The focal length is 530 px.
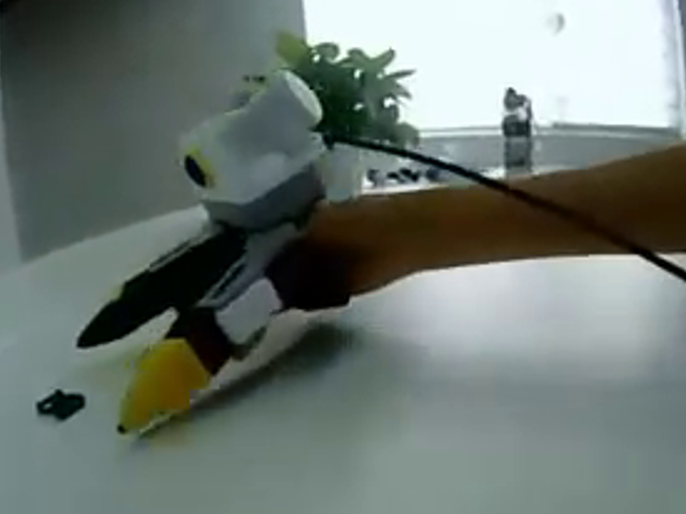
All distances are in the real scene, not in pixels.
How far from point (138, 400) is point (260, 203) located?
0.122 m

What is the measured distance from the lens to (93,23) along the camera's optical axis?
8.832 ft

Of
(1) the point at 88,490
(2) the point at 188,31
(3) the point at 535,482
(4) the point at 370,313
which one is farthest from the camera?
(2) the point at 188,31

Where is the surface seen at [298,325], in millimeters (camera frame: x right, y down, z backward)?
(-29, 45, -344)

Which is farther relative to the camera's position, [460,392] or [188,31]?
[188,31]

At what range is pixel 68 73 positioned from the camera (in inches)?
109.93

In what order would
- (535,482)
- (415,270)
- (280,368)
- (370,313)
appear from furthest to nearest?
1. (370,313)
2. (415,270)
3. (280,368)
4. (535,482)

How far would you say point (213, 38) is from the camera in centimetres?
255.5

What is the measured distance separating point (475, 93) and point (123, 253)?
1946mm

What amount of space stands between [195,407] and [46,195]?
335.5cm

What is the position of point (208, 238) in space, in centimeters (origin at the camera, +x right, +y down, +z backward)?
(-8.4, -1.3, -32.4)

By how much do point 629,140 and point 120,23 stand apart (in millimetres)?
2695

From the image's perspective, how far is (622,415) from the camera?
0.192 meters

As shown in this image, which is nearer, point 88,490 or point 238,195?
point 88,490

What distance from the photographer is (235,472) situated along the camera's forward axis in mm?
188

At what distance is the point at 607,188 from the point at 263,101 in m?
0.189

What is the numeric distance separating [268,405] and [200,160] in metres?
0.138

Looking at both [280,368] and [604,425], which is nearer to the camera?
[604,425]

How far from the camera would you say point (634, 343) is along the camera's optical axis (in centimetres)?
26.0

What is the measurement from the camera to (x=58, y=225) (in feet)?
9.976

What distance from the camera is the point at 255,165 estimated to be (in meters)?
0.282

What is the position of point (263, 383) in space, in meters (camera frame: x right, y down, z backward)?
(-0.042, 0.064, -0.266)

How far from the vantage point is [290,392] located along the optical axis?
0.249 metres
